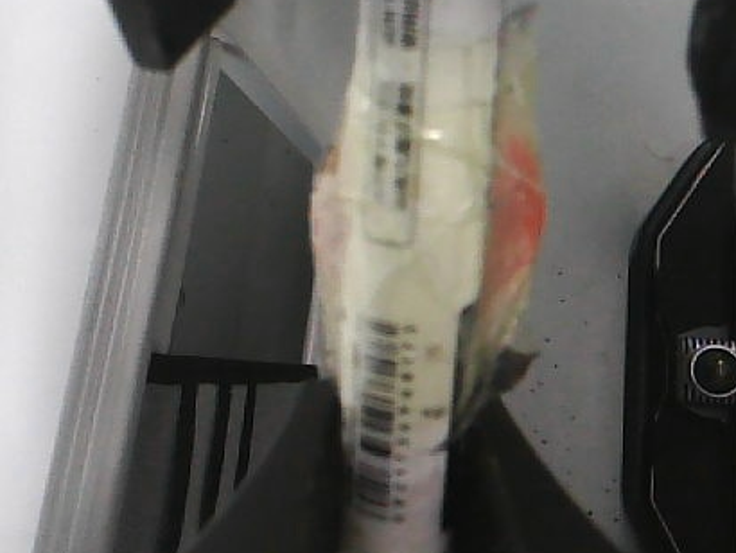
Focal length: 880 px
Let me know the depth of the point at [618, 383].
=> Approximately 102.1 centimeters.
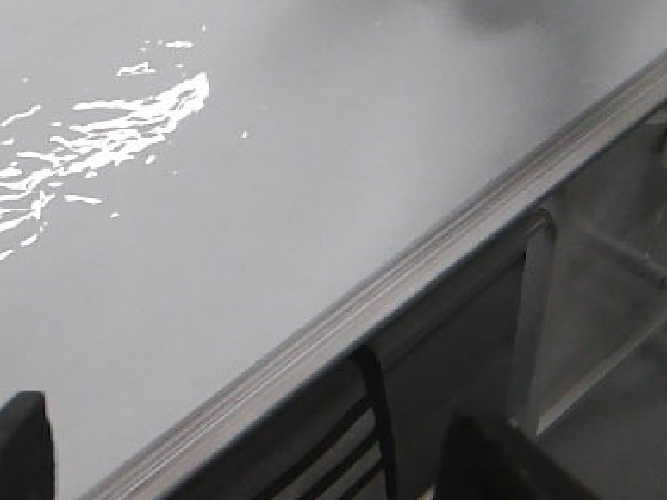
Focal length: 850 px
Let me know the depth of the point at [61, 388].
=> Approximately 28.6 centimeters.
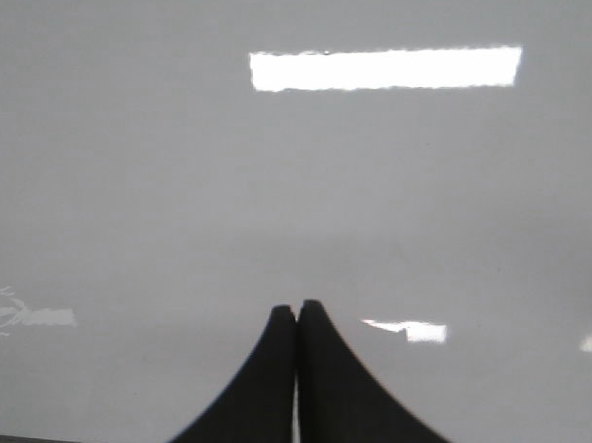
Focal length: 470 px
Let me know the depth of the point at [119, 199].
=> Approximately 33.4 centimeters.
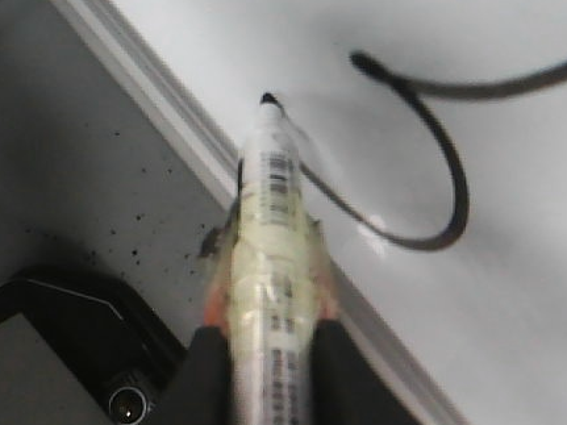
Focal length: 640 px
Let me know the depth of the point at [436, 283].
=> Approximately 16.7 centimeters.
